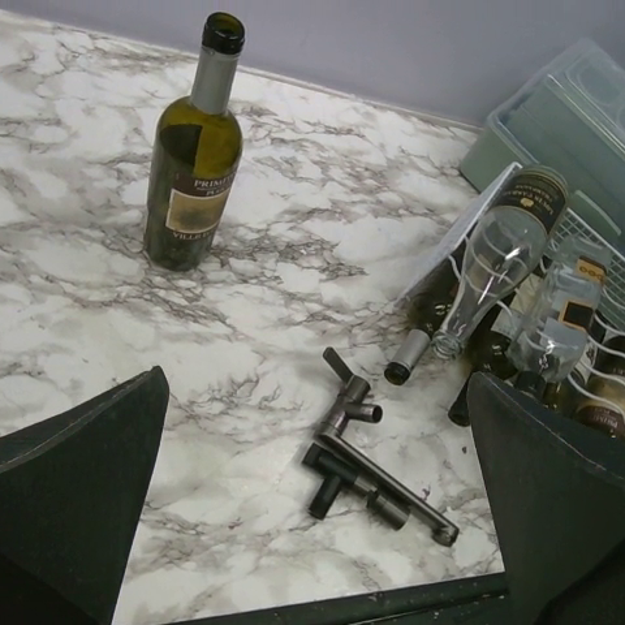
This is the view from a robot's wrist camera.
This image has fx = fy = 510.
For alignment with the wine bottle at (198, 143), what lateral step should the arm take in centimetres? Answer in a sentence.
The left/right displacement of the wine bottle at (198, 143) relative to the tool tip is 11.1 cm left.
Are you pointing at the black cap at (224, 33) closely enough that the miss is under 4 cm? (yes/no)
no
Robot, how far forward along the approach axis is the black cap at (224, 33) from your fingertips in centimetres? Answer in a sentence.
The approach-axis offset between the TCP and the black cap at (224, 33) is 29.4 cm.
